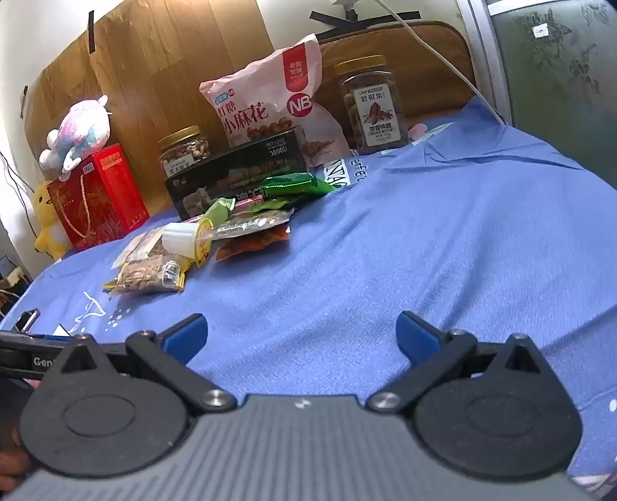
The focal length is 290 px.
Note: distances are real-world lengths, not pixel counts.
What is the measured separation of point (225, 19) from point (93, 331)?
22.54 inches

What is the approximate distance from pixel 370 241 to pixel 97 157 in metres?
0.55

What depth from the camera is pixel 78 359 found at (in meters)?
0.06

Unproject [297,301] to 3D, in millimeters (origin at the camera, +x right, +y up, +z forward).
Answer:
(-3, -34, 184)

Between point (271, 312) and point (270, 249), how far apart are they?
0.08 meters

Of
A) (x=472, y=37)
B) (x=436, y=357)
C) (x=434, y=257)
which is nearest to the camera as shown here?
(x=436, y=357)

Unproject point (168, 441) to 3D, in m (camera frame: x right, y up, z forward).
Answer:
(-0.025, -0.035, 0.040)

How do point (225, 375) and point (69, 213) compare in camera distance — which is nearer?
point (225, 375)

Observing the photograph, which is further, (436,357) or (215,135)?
(215,135)

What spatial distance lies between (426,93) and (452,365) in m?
0.56

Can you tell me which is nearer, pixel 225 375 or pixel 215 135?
pixel 225 375

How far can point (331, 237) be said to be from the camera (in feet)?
0.75

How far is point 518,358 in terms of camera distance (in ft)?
0.21

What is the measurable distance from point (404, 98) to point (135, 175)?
619mm

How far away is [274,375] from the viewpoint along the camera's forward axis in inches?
5.49

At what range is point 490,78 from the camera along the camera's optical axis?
40.5 centimetres

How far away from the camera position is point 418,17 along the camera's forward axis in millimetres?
397

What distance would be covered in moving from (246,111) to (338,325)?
42.5cm

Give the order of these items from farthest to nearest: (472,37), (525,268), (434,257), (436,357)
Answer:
(472,37) > (434,257) > (525,268) > (436,357)

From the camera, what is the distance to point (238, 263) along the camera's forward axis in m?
0.25

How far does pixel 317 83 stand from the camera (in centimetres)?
42.8

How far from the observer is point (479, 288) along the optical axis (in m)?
0.14

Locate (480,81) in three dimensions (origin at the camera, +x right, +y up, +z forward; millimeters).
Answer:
(376, 353, 440)
